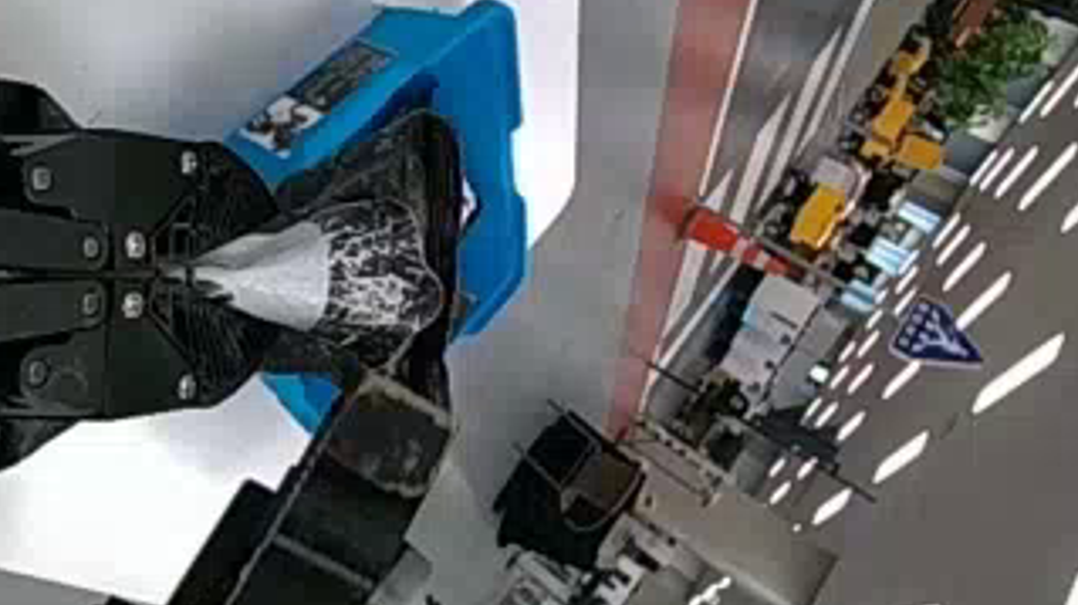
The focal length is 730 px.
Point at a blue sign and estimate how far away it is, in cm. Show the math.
Position in the image: (937, 332)
Edges: (897, 332), (964, 332)
Size in pixels = 964 - 897 = 67 px
Physical size ≈ 38.9 cm
Distance = focal length × physical size / size in pixels = 730 × 38.9 / 67 = 423.8 cm
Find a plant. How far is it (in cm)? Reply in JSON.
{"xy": [991, 65], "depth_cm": 922.7}
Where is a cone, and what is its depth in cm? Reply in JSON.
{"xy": [711, 228], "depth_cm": 500.3}
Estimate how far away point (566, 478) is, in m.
4.360
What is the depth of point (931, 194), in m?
9.826
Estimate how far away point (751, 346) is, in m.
9.289
